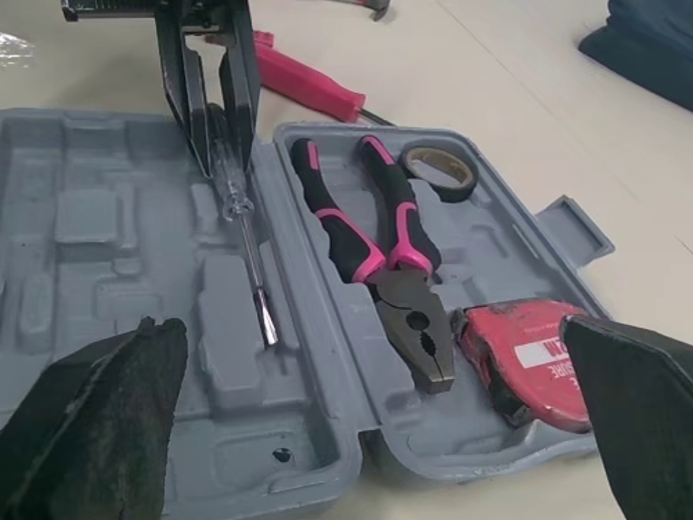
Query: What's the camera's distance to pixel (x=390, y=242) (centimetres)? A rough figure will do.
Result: 24 cm.
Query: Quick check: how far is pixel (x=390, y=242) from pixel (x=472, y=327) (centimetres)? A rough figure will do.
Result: Estimated: 5 cm.
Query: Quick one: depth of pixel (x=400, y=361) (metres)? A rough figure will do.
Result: That's 0.19 m.
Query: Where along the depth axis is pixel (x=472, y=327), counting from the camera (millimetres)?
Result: That's 216 mm.
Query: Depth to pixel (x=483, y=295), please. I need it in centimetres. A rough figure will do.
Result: Its depth is about 24 cm.
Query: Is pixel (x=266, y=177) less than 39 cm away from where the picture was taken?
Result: Yes.
